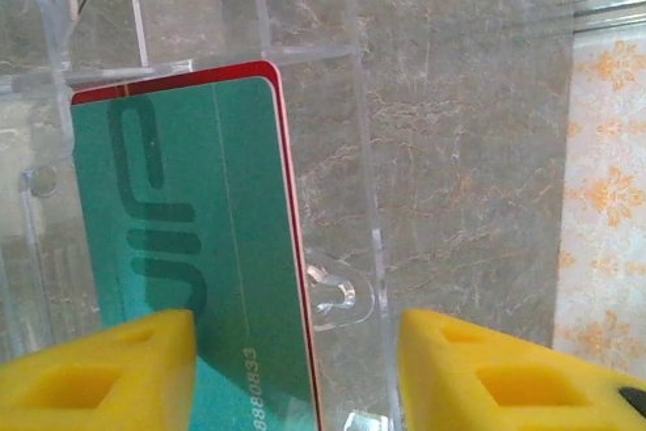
left or right from the fingertips to the teal-green credit card @ (182, 155): left
Up/down to aim the fingers at the teal-green credit card @ (182, 155) (camera frame): up
remaining TCP advance to the teal-green credit card @ (182, 155) (inches): 0.5
